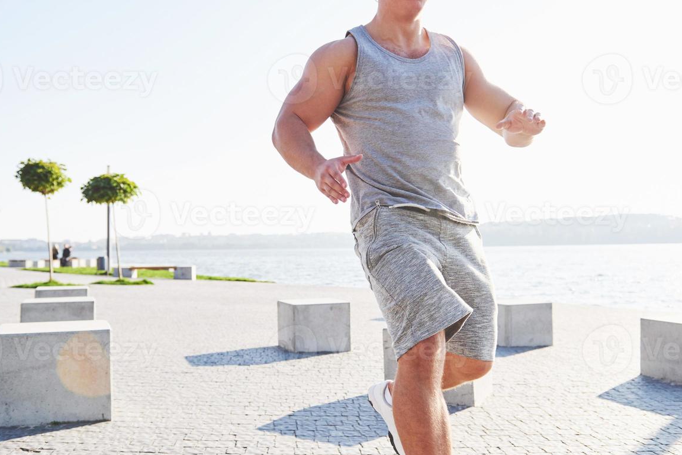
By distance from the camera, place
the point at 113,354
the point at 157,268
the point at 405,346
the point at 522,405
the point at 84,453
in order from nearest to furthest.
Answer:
the point at 405,346 < the point at 84,453 < the point at 522,405 < the point at 113,354 < the point at 157,268

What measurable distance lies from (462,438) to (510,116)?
7.80 ft

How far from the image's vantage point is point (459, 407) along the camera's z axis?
17.2 feet

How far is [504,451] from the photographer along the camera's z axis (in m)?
4.00

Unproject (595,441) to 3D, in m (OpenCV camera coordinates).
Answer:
(1.65, 1.39, 4.25)

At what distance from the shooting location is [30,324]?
17.7ft

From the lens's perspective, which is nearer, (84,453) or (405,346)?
(405,346)

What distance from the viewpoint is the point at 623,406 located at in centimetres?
533

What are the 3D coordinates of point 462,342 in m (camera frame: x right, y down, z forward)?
(0.51, 0.49, 2.78)

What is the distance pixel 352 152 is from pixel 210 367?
527 cm

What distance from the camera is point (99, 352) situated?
486cm

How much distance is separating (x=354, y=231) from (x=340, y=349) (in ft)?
19.5

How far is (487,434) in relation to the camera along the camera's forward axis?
174 inches

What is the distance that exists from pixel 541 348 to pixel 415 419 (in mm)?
6947

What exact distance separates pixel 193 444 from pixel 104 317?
9.61 meters

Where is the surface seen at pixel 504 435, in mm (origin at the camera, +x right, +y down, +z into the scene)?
(1101, 1397, 4404)

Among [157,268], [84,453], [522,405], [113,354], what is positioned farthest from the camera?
[157,268]

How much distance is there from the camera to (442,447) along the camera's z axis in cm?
227

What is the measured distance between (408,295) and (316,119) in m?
0.85

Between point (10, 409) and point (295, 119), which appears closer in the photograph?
point (295, 119)

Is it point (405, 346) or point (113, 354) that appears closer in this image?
point (405, 346)

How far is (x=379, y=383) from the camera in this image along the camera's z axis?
10.1ft

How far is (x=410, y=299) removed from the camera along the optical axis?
2.34m
